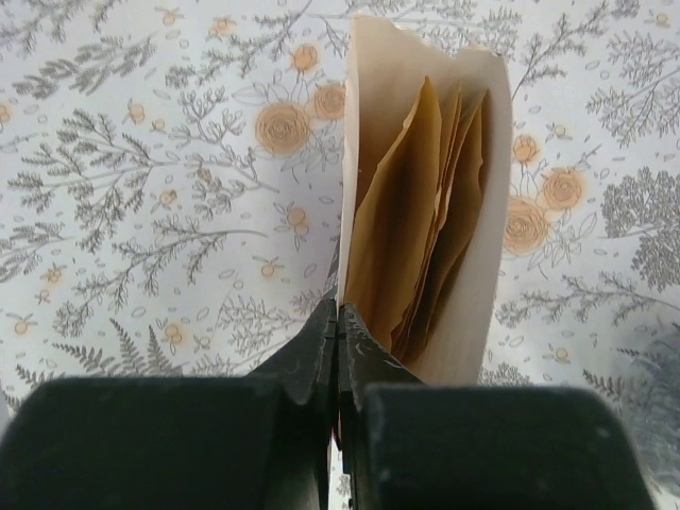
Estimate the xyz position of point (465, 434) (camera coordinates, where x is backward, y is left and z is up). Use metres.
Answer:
(-0.031, -0.009, -0.013)

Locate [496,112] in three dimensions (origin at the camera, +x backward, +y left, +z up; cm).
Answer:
(-14.1, -5.3, 5.0)

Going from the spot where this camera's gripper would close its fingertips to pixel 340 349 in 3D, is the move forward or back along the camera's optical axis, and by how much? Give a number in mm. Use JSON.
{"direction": "back", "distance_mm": 50}

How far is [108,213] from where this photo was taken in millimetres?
293

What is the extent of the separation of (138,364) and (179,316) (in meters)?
0.04

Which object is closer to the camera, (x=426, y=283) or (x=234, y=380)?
(x=234, y=380)

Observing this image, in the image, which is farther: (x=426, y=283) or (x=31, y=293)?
(x=31, y=293)

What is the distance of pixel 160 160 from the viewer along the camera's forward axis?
296 mm

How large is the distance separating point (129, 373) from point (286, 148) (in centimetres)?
19.1

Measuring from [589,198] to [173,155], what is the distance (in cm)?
29.9

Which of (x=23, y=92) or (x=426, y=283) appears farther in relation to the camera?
(x=23, y=92)

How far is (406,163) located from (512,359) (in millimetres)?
188

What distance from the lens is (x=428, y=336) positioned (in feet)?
0.54

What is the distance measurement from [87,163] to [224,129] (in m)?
0.10

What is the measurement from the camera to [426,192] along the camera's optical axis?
152 millimetres

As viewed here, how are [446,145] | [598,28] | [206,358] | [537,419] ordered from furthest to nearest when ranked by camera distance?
[598,28] > [206,358] > [446,145] > [537,419]

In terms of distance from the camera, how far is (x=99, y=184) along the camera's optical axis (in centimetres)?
29.5

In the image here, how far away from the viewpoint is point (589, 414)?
0.03m

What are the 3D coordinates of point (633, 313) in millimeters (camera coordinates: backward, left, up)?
(-285, -203, -38)

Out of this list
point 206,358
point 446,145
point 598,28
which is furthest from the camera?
point 598,28

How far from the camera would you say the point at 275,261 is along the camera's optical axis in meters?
0.29

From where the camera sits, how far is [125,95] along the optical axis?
0.30 meters

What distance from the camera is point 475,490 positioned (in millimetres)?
29

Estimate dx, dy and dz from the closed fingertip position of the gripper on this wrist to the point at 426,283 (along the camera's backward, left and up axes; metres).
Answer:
(-0.018, -0.036, 0.010)

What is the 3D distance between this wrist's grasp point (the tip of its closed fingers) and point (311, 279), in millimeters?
140

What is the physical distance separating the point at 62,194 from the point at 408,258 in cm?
26.9

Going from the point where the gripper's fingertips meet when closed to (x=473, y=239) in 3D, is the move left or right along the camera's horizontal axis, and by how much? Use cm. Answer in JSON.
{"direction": "right", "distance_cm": 5.0}
